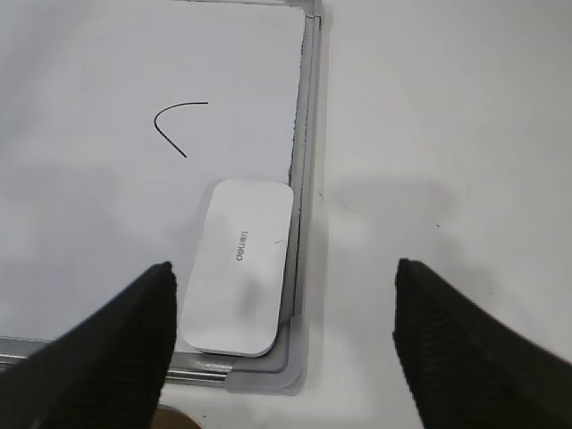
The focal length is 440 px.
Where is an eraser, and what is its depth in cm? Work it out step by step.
Pixel: (239, 264)
Edge pixels: (195, 260), (283, 272)
Apparent size = √((283 − 195)² + (272 − 260)²) = 89 px
Physical size ≈ 6.0 cm
Distance from the camera = focal length × physical size / apparent size = 440 × 6.0 / 89 = 29.7 cm
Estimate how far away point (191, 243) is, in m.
0.338
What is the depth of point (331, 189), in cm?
37.9
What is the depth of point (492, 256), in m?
0.342
